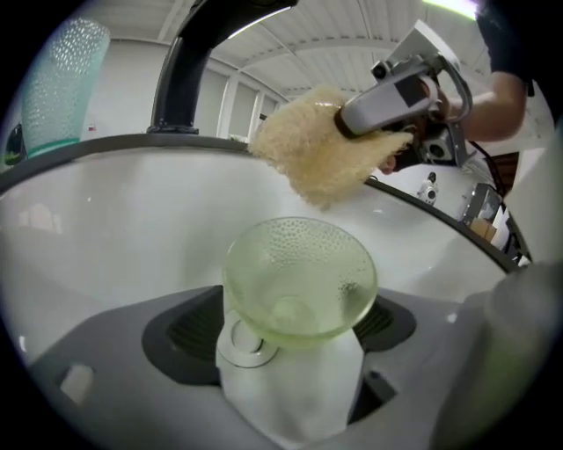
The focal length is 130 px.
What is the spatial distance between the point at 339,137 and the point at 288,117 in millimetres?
46

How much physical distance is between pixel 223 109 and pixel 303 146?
148.28 inches

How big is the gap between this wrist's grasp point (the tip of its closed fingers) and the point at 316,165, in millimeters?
101

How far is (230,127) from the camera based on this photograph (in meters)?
2.848

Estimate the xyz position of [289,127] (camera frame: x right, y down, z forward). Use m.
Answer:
(0.004, -0.079, 0.095)

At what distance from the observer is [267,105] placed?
10.803 feet

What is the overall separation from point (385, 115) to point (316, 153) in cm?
8.2

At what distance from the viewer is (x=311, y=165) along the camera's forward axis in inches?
3.91

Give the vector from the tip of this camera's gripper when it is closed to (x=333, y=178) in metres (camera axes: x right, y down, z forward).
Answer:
(0.032, -0.089, -0.009)

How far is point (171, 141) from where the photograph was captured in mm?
77

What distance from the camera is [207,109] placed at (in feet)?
7.108

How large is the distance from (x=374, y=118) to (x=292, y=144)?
0.081 m

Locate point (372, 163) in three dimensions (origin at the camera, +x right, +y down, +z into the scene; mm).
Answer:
(77, -52, 99)

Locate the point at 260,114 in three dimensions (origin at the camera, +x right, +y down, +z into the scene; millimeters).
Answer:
(-721, -3258, 3300)

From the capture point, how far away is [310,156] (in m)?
0.099

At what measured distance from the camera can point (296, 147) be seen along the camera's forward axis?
97mm

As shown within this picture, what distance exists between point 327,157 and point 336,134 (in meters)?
0.024

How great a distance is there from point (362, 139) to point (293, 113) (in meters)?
0.065

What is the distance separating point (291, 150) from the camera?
0.097 metres

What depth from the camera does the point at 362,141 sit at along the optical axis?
95 mm
